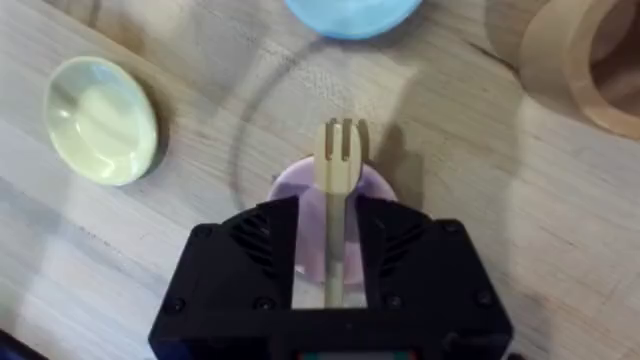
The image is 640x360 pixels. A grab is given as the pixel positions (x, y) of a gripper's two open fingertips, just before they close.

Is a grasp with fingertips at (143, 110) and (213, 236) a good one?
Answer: No

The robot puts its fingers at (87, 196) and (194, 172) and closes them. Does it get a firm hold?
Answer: No

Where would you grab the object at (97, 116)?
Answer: [[85, 48], [132, 187]]

